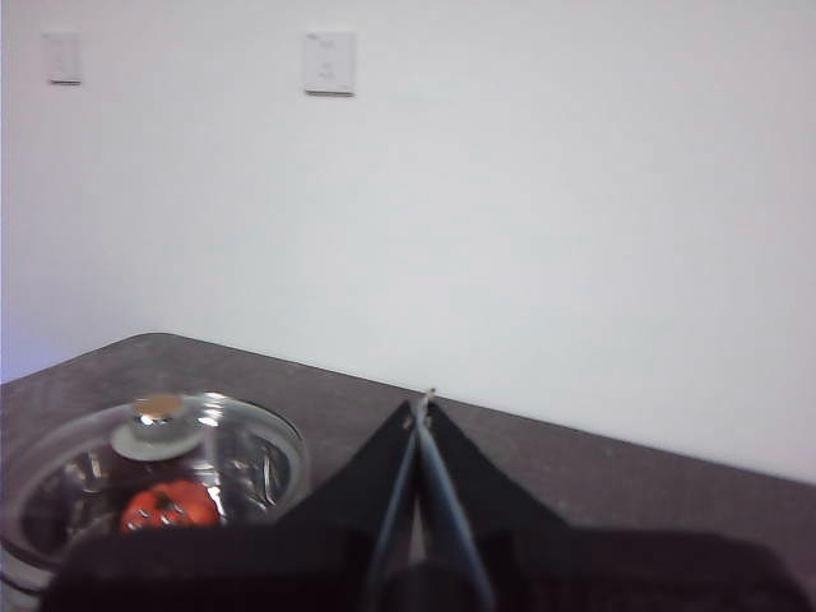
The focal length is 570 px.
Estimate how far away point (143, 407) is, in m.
0.472
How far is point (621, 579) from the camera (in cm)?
5.3
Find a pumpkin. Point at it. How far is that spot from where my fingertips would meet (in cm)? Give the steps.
Where the fingertips would meet: pixel (417, 415), depth ≈ 13.4 cm
Pumpkin: pixel (166, 508), depth ≈ 48.0 cm
Forward = object depth - fingertip depth = 48.0 - 13.4 = 34.6 cm
Right of the fingertips ≈ -20.9 cm
Down from the fingertips ≈ 14.3 cm
Total distance = √(forward² + right² + down²) = √(34.6² + (-20.9)² + 14.3²) = 42.9 cm
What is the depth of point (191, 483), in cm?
50.9
